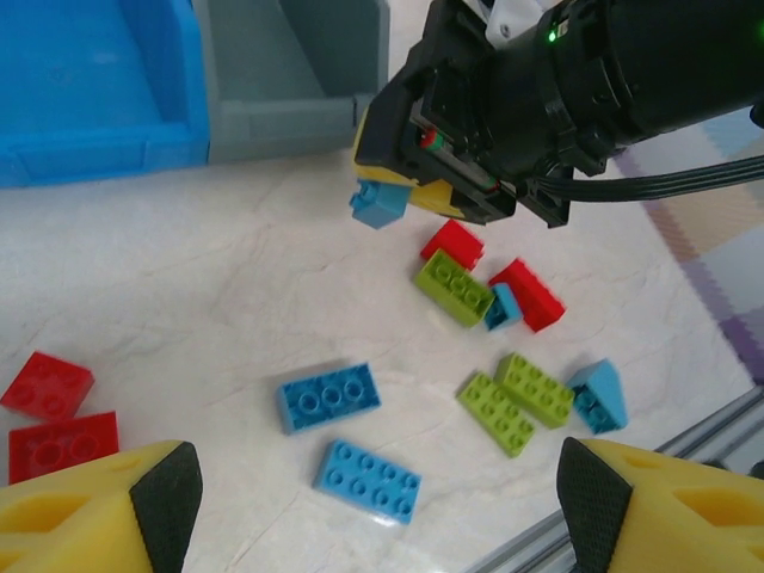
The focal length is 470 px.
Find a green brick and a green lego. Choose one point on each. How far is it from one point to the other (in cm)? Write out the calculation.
Green brick: pixel (444, 281), depth ≈ 38.8 cm
Green lego: pixel (529, 387), depth ≈ 36.9 cm
Gap in the image plane ≈ 10.6 cm
Depth gap = 38.8 − 36.9 = 1.9 cm
Straight-line distance = √(gap in the image plane² + depth gap²) = √(10.6² + 1.9²) = 10.8 cm
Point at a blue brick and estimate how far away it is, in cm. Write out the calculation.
Pixel: (356, 476)
Edges: (323, 462), (415, 500)
Span in pixels = √((415 − 323)² + (500 − 462)²) = 100 px
Actual span ≈ 6.5 cm
Distance from the camera = focal length × actual span / span in pixels = 470 × 6.5 / 100 = 30.6 cm
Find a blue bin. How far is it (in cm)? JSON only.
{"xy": [102, 90], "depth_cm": 36.3}
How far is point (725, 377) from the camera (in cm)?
50.3
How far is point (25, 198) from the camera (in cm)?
30.9
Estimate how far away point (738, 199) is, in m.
0.565
